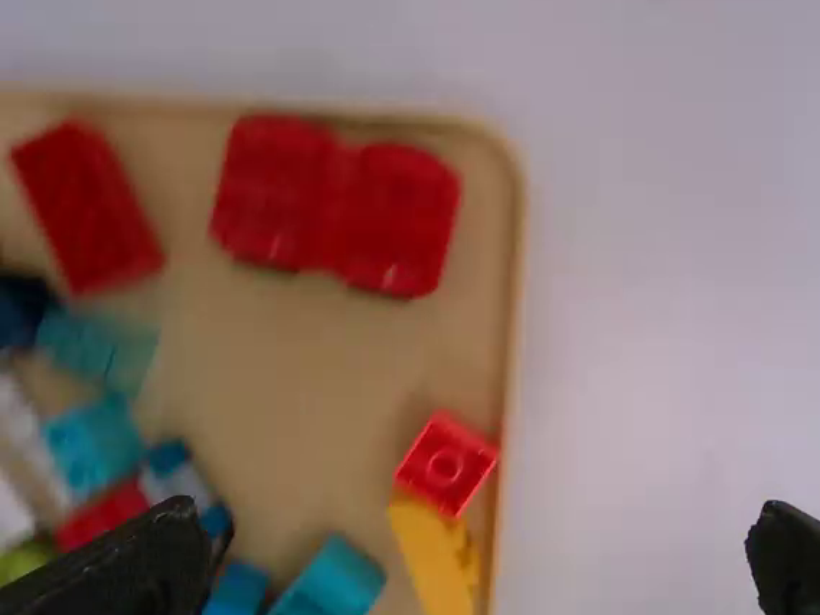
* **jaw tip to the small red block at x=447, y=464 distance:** 14 cm
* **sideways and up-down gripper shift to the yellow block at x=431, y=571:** left: 2 cm / down: 11 cm
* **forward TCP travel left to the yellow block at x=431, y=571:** 9 cm
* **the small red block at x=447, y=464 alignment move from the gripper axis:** left: 1 cm / down: 8 cm
